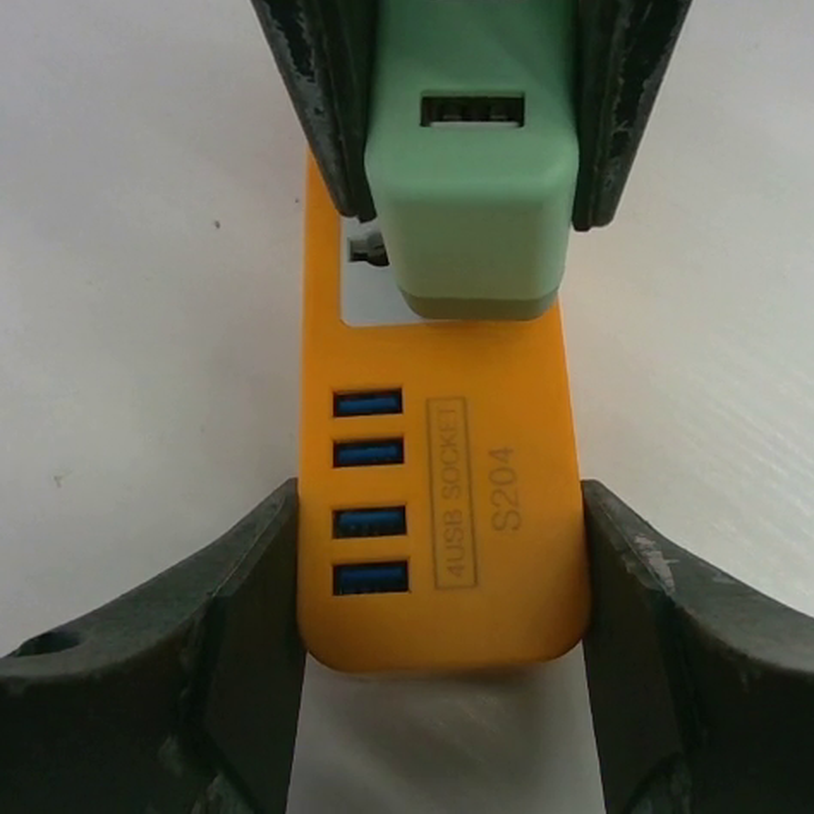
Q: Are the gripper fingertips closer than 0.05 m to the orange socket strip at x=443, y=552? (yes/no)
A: yes
